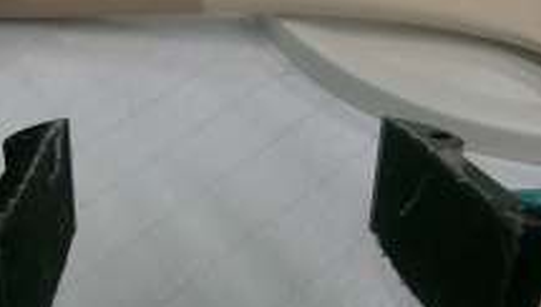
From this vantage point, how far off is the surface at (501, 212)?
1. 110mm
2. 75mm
2
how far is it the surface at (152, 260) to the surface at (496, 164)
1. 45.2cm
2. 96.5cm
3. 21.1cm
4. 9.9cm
4
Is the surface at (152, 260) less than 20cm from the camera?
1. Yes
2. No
1
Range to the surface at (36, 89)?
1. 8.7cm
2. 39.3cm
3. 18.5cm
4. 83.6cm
3
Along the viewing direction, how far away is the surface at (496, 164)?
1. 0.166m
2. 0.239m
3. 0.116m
1
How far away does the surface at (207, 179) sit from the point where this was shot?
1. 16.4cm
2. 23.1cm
1
